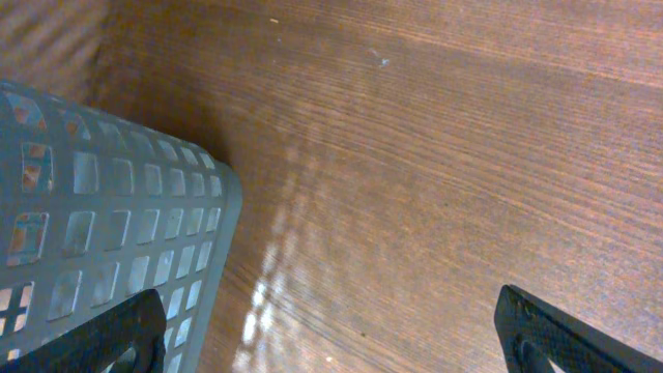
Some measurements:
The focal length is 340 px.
How far ahead of the fingertips is the grey perforated plastic basket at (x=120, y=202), measured along the gripper's pointing direction? Spell it out.
Answer: Ten centimetres
side-to-side offset of the grey perforated plastic basket from fingertips
Spell it out.
Answer: Left thirteen centimetres
